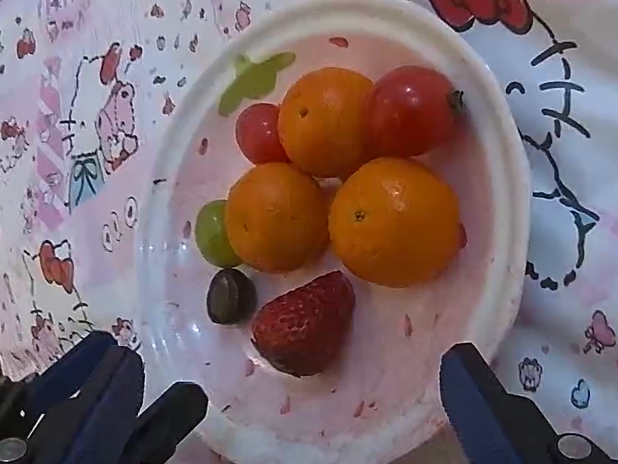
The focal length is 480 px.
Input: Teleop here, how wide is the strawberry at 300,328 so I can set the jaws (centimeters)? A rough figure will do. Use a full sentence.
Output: Edge to edge, the strawberry at 300,328 spans 4cm.
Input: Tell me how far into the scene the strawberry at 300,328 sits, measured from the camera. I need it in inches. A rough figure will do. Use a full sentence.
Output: Seen from the camera, the strawberry at 300,328 lies at a depth of 7in.
